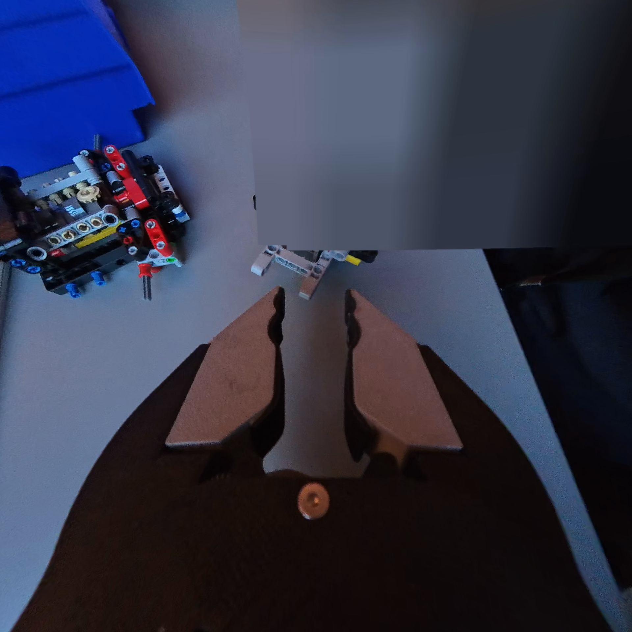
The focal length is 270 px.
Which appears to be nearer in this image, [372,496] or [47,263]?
[372,496]

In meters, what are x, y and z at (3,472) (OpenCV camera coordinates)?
(-0.167, 0.084, 0.142)

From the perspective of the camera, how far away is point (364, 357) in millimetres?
88

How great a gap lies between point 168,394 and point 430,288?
0.575 feet

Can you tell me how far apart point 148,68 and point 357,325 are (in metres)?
0.302

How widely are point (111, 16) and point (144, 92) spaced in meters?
0.062

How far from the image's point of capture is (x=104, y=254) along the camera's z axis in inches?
6.42

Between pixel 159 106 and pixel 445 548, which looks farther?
pixel 159 106

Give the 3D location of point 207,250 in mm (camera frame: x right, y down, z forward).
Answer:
(-76, -46, 187)

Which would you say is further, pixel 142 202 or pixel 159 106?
pixel 159 106

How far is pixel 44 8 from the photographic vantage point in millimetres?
128

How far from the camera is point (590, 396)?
19.7 cm

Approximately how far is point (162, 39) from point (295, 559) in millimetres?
379

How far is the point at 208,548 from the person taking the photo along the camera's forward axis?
44 mm

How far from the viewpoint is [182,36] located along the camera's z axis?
0.245m

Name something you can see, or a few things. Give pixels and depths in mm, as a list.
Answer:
- blue bin (61, 78): 153 mm

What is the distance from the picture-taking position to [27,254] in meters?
0.140

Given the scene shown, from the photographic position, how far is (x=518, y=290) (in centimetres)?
22.3
